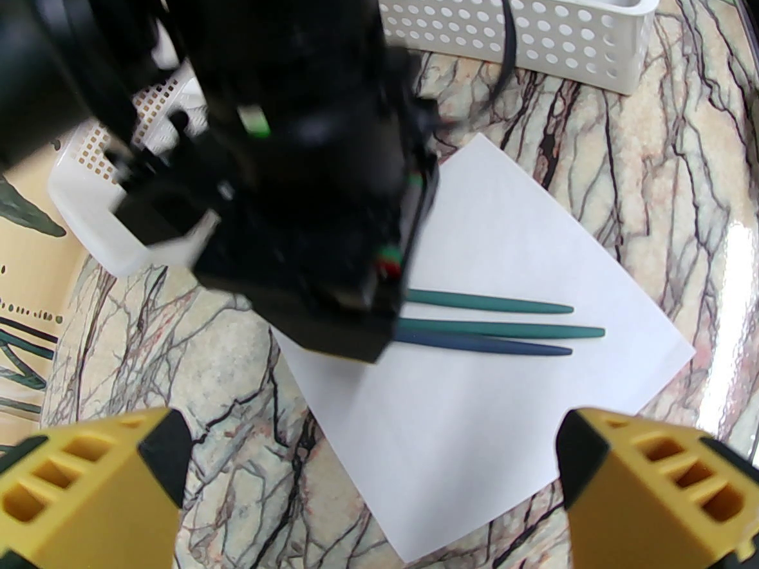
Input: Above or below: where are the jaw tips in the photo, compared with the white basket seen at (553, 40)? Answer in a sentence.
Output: The jaw tips appear below the white basket seen at (553, 40) in the photo.
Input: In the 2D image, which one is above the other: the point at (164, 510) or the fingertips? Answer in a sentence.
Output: In the 2D image, the fingertips are above the point at (164, 510).
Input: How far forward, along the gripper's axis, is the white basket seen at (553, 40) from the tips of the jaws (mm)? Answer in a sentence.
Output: In the gripper's forward direction, the gap from the tips to the white basket seen at (553, 40) measures 200 mm.
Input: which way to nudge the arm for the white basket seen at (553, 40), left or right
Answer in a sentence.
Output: The white basket seen at (553, 40) lies to the gripper's right.
